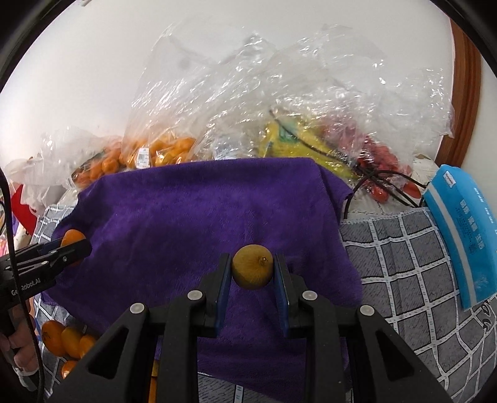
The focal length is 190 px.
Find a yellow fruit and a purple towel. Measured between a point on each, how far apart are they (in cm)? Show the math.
Yellow fruit: at (252, 269), depth ≈ 10.4 cm
Purple towel: at (157, 228), depth ≈ 20.0 cm
Difference in the image plane ≈ 10.9 cm
Depth difference = 20.0 - 10.4 = 9.6 cm
Total distance = √(difference in the image plane² + depth difference²) = √(10.9² + 9.6²) = 14.5 cm
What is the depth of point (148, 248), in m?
0.18
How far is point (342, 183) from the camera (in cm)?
18.6
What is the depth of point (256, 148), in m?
0.23
